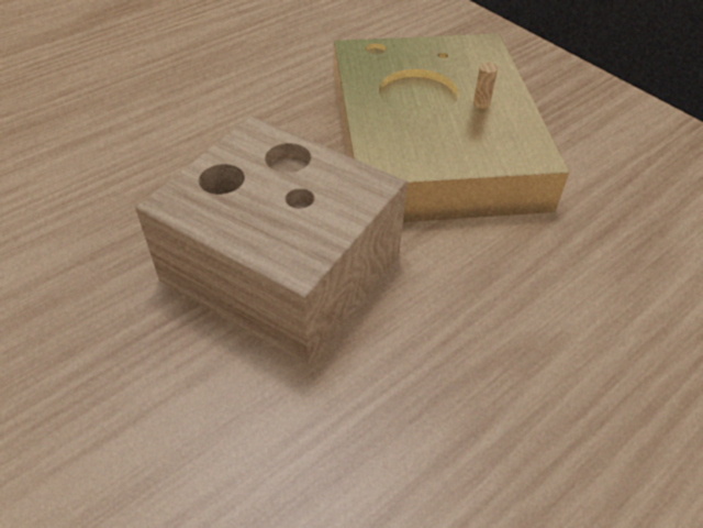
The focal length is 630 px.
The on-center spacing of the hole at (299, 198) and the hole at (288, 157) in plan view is 3.1 cm.
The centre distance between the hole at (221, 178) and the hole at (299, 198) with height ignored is 4.0 cm.
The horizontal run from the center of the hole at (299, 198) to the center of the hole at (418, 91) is 13.9 cm.
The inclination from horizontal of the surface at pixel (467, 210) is 90 deg.
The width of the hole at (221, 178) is 2.2 cm.
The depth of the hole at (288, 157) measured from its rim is 1.0 cm.
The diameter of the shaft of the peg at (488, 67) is 1.1 cm.
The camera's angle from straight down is 41 deg.
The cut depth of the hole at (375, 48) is 0.3 cm.
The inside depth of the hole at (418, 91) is 0.6 cm.
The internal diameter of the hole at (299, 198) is 1.4 cm.
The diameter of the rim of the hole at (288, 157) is 2.3 cm.
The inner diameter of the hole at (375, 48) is 1.4 cm.
